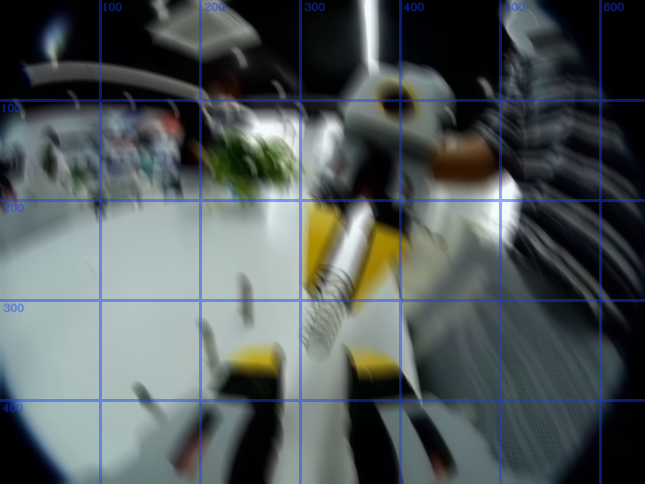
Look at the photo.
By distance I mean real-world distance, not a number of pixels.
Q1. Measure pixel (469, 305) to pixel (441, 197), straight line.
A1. 189.1 in

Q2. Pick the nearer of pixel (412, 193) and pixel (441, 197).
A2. pixel (412, 193)

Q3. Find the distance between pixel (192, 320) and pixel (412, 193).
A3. 11.0 in

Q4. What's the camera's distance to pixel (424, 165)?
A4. 5.7 in

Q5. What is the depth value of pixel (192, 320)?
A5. 9.1 in

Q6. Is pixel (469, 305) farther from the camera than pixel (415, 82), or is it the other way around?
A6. pixel (469, 305)

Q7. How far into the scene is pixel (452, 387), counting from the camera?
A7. 6.9 in

